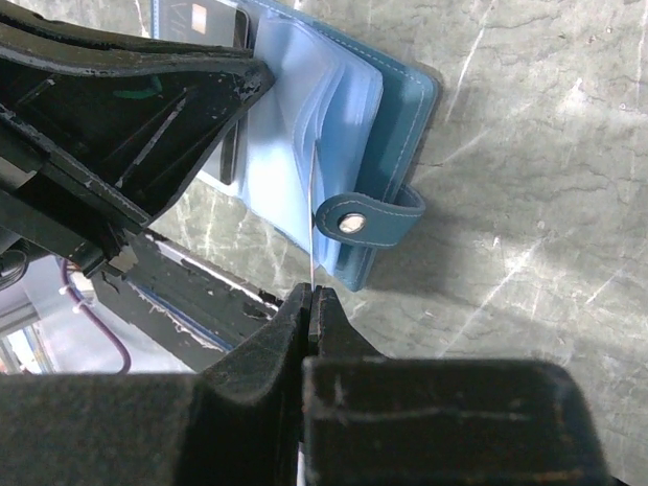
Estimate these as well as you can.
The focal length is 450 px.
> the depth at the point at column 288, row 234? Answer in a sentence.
Relative to the camera, the point at column 288, row 234 sits at a depth of 210 millimetres.
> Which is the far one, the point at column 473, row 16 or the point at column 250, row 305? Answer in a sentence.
Between the point at column 473, row 16 and the point at column 250, row 305, the greater distance from the camera belongs to the point at column 250, row 305.
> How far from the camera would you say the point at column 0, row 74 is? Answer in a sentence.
The point at column 0, row 74 appears at a camera distance of 129 millimetres.
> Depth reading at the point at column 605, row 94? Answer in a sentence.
The range from the camera to the point at column 605, row 94 is 122 millimetres.
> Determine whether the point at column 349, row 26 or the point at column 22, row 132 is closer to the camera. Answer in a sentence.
From the camera's viewpoint, the closer of the point at column 349, row 26 and the point at column 22, row 132 is the point at column 22, row 132.
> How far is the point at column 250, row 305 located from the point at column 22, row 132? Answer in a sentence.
In the real scene, the point at column 250, row 305 and the point at column 22, row 132 are separated by 179 millimetres, point to point.
